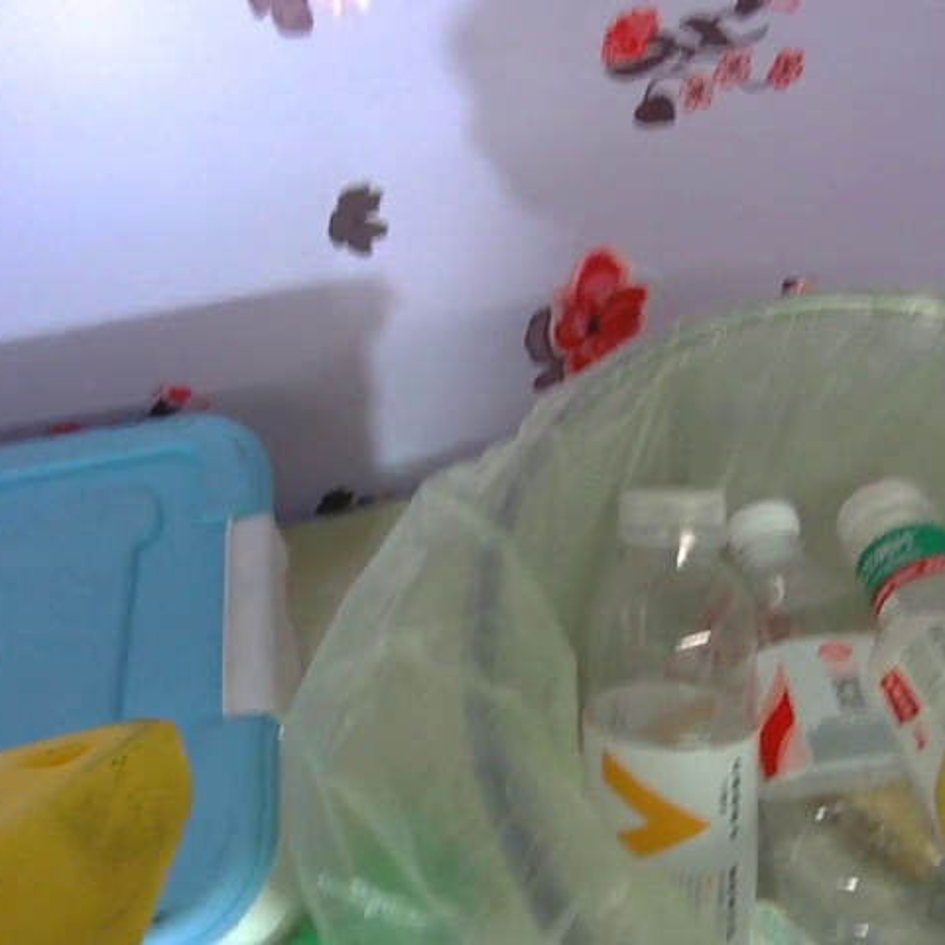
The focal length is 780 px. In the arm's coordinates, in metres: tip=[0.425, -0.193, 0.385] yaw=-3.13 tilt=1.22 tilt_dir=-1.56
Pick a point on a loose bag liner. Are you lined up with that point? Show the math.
Loose bag liner: pixel (416, 650)
Spot straight below the gripper: (561, 890)
Gap right in the image ≈ -0.036 m
Gap up in the image ≈ 0.050 m
Image right, in the arm's axes = (cos(yaw), sin(yaw)) = (cos(-3.13), sin(-3.13)) = (-1.000, -0.012)
Image up, in the arm's axes = (-sin(yaw), cos(yaw)) = (0.012, -1.000)
Move = gap right × image right + gap up × image up = -0.036 × (-1.000, -0.012) + 0.050 × (0.012, -1.000) = (0.037, -0.050) m
Target = tip + move = (0.425, -0.193) + (0.037, -0.050) = (0.462, -0.243) m
Length of the move = √(0.037² + (-0.050)²) = 0.062 m
Lined up (within 0.02 m)? 0.062 ≥ 0.02, so no
